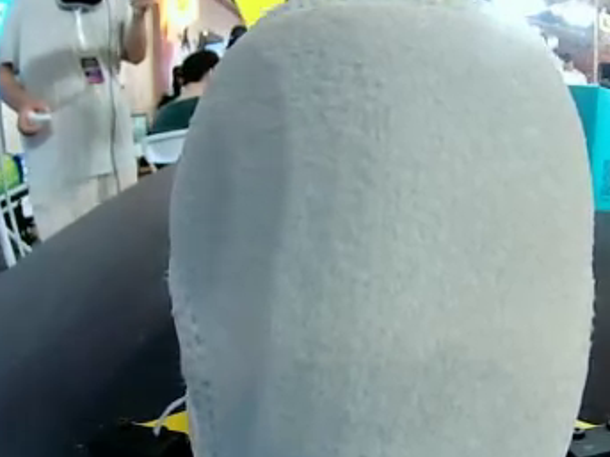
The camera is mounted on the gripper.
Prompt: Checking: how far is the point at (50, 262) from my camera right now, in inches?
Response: Its depth is about 12.8 inches.

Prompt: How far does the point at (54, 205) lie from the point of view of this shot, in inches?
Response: The point at (54, 205) sits about 32.5 inches away.

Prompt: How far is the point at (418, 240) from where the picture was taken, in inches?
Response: It's roughly 1.8 inches from the lens.

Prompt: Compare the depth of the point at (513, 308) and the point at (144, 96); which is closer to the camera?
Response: The point at (513, 308) is closest.

